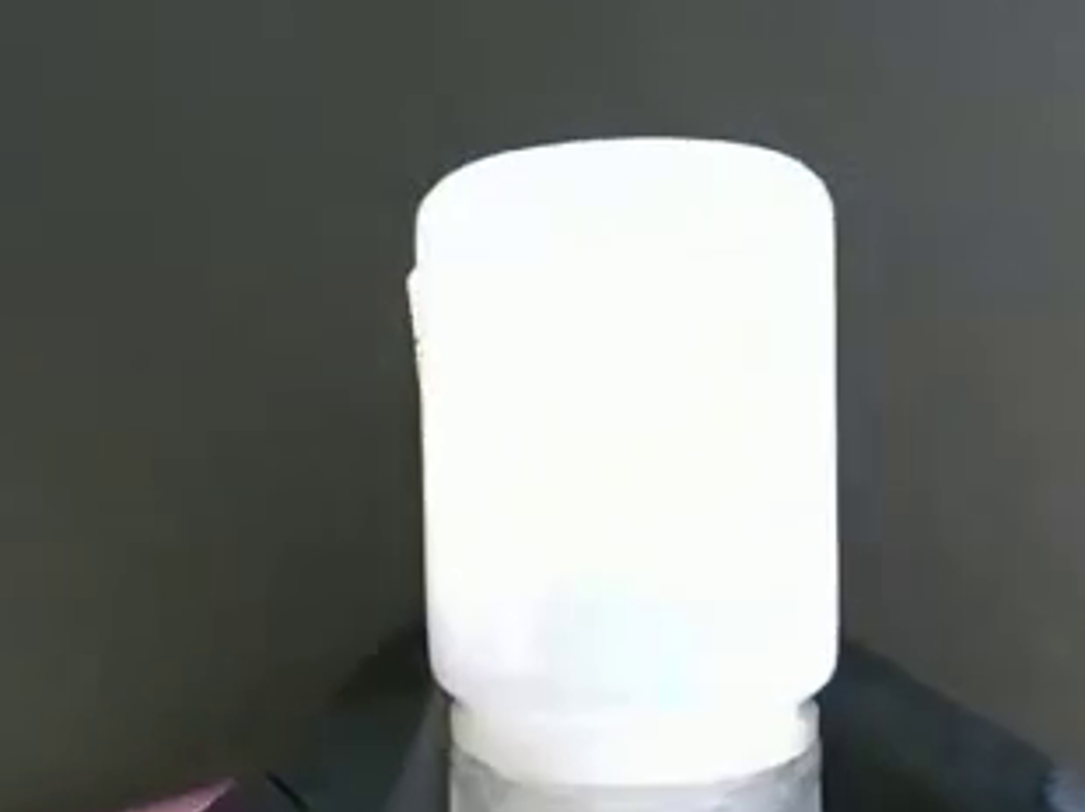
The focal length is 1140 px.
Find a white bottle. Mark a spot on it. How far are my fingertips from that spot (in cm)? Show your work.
Where the fingertips would meet: at (654, 691), depth ≈ 10.9 cm
White bottle: at (621, 288), depth ≈ 8.4 cm
Ahead = object depth - fingertip depth = 8.4 - 10.9 = -2.5 cm
Right of the fingertips ≈ -0.5 cm
Down from the fingertips ≈ -3.4 cm
Straight-line distance = √(ahead² + right² + down²) = √((-2.5)² + (-0.5)² + (-3.4)²) = 4.2 cm
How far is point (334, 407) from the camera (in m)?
0.131
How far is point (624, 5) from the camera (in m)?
0.129
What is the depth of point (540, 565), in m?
0.086
